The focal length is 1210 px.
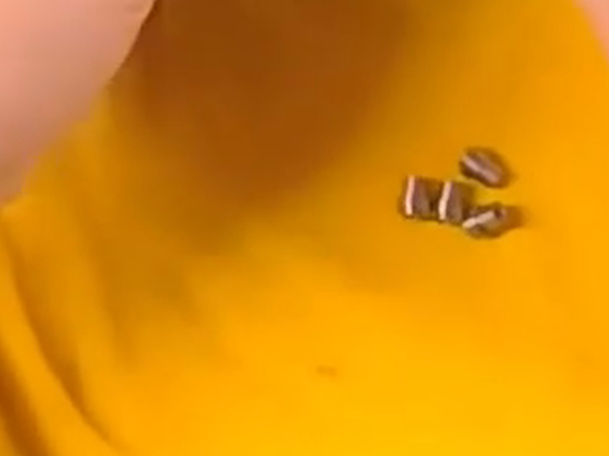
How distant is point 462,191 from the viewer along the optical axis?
28.7 centimetres

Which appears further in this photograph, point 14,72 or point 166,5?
point 166,5

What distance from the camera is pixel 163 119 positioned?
286 mm

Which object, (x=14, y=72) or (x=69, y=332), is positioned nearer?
(x=14, y=72)

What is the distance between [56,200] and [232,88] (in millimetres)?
48

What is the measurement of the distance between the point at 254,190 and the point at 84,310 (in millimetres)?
48

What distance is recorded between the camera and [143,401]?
11.02 inches

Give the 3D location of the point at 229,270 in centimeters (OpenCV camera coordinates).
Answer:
(-1.7, 1.0, 28.2)

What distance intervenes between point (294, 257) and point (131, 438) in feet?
0.182

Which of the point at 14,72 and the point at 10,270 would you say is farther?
the point at 10,270

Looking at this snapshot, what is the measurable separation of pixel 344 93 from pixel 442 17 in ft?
0.098

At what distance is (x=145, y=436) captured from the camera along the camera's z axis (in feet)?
0.919

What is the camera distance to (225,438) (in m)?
0.283

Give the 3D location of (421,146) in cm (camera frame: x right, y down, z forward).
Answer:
(2.8, -1.9, 28.8)

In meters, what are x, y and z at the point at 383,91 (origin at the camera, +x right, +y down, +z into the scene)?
(0.019, -0.033, 0.288)

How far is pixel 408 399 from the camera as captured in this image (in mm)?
287

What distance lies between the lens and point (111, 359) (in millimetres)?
280

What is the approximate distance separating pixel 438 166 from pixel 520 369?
5.2 centimetres

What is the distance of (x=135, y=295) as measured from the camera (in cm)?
28.1

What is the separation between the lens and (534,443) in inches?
11.26

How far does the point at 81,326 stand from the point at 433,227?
0.278ft
